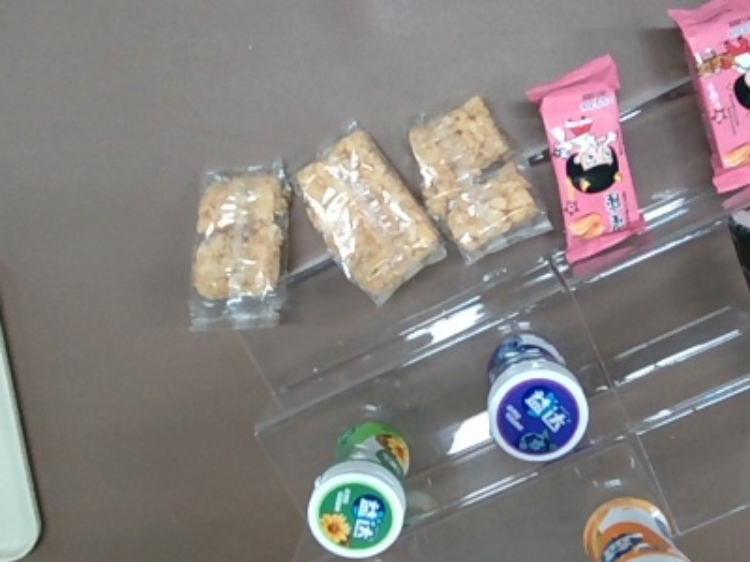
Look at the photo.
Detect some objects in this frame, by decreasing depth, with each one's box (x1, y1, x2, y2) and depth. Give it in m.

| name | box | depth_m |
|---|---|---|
| packaged rice cracker | [189, 161, 291, 330] | 0.509 |
| packaged rice cracker | [296, 124, 446, 305] | 0.507 |
| packaged rice cracker | [409, 96, 551, 264] | 0.494 |
| pink snack package | [527, 54, 643, 264] | 0.458 |

